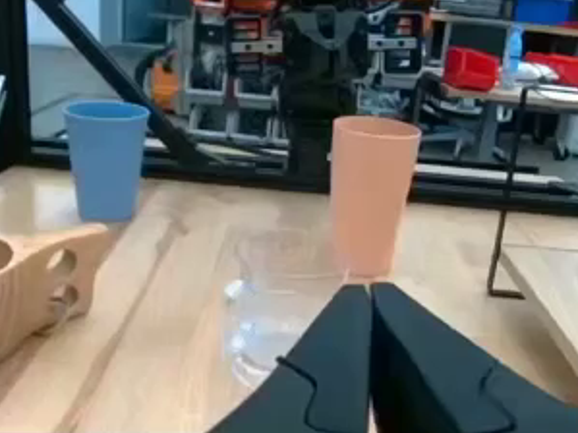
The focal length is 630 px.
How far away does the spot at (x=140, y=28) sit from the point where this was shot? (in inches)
Close to 211.7 inches.
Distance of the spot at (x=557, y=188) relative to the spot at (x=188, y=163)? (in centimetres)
Approximately 47.3 centimetres.
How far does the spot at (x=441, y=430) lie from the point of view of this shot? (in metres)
Around 0.065 metres.
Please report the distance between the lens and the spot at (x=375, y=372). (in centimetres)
Roughly 8.7 centimetres from the viewpoint.
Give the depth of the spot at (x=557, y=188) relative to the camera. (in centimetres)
The depth is 80.0 centimetres.
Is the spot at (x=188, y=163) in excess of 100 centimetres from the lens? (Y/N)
N
